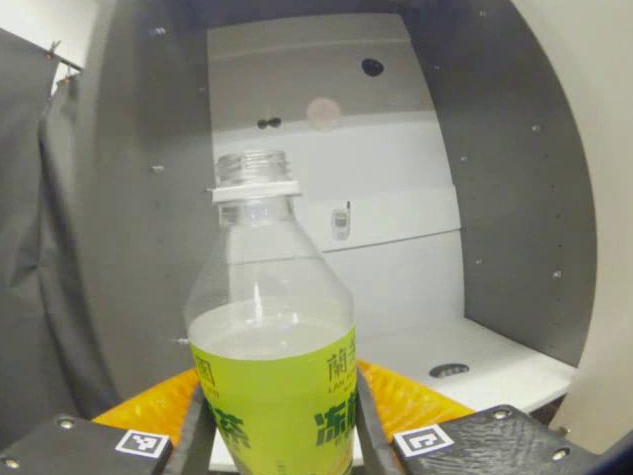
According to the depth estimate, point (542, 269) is 22.2 centimetres from the camera.
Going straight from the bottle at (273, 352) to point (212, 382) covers 2.8 centimetres.
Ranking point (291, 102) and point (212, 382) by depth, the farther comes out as point (291, 102).
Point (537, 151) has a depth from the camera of 20.2 centimetres.
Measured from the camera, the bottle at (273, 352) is 9.9 centimetres away.
